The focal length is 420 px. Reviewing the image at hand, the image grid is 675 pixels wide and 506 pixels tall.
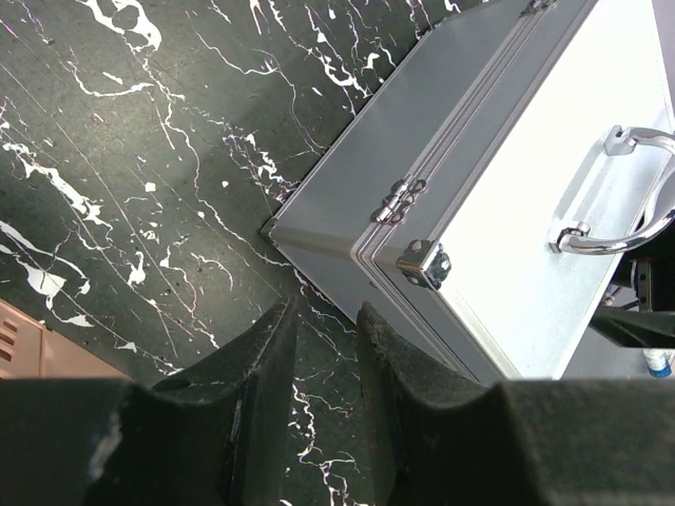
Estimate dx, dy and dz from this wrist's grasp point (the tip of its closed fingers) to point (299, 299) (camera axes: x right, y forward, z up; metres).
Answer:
(-0.023, 0.183, -0.017)

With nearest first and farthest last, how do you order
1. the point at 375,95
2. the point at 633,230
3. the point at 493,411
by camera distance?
1. the point at 493,411
2. the point at 633,230
3. the point at 375,95

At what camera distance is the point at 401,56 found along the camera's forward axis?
0.356 metres

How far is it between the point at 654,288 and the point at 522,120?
0.255 meters

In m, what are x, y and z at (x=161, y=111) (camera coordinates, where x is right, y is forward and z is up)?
(-0.104, 0.255, 0.090)

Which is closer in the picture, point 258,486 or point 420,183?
point 258,486

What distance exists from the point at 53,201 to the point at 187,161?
0.080 metres

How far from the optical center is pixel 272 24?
0.288 metres

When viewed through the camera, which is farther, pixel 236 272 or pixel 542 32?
pixel 236 272

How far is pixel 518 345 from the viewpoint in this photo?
0.222 m

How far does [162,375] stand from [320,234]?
146 millimetres

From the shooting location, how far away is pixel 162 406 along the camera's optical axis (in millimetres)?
41

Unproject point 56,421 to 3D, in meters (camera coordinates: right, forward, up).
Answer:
(-0.021, 0.031, -0.013)

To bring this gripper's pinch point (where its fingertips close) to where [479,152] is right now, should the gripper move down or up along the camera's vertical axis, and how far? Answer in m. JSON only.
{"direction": "up", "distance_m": 0.069}

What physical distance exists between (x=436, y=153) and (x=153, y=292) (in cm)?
19.5

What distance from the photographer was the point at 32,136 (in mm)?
221

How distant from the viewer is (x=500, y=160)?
19.4 cm

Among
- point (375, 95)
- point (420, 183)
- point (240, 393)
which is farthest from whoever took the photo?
point (375, 95)

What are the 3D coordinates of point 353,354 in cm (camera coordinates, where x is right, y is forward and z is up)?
(2.2, 37.4, -8.9)

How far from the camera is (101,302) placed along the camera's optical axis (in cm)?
25.2

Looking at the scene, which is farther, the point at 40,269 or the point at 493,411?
the point at 40,269

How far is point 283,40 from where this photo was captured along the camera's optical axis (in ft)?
0.963

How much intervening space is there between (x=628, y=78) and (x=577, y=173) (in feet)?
0.261

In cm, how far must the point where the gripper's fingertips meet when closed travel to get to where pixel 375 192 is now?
10.6

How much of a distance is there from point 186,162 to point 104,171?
0.158ft

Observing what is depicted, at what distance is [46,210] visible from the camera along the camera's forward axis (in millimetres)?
229

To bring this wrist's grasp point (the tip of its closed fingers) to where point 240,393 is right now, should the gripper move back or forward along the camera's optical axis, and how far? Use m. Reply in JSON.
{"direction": "back", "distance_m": 0.081}
